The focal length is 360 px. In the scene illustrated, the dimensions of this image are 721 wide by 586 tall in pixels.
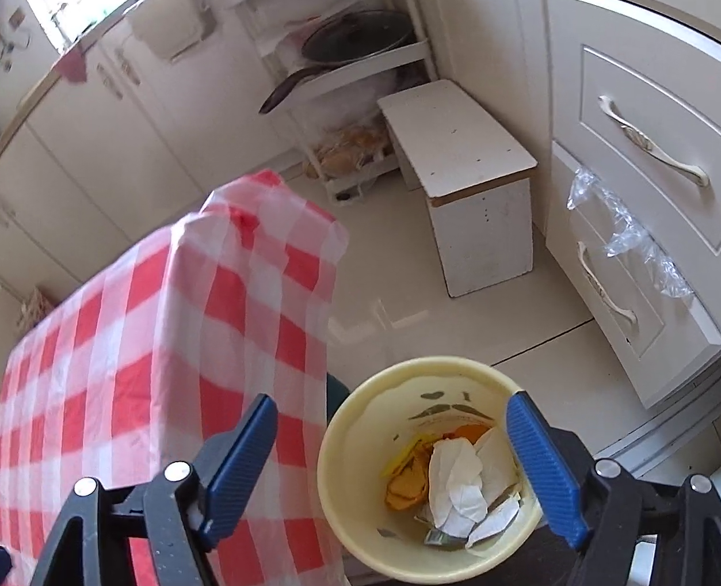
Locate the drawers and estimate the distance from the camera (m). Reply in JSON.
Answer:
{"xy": [663, 147], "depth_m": 0.196}

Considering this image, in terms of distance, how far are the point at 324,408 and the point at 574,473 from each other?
15.26 inches

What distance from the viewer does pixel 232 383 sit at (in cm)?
29.2

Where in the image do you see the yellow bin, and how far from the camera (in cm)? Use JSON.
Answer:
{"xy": [347, 504], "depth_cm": 31.2}

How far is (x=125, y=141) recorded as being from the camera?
0.83 m

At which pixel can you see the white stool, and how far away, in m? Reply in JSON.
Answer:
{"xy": [468, 170], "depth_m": 0.464}

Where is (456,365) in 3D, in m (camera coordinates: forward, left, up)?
(0.326, -0.091, -0.070)

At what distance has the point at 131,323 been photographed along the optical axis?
0.26 meters

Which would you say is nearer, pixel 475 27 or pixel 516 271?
pixel 475 27

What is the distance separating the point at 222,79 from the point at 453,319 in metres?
0.85

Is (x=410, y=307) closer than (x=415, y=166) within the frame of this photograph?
No

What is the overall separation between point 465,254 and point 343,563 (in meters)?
0.56

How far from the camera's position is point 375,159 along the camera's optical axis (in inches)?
32.76

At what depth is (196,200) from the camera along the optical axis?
107.3cm

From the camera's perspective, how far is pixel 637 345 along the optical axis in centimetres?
34.2

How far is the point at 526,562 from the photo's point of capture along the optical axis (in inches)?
14.37

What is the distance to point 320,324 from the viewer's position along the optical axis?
0.48 metres

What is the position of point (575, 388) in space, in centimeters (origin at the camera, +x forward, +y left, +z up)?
(48.4, -34.8, -15.4)

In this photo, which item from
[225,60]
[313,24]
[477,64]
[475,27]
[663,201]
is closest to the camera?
[663,201]

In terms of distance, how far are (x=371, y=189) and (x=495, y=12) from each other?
0.58 metres
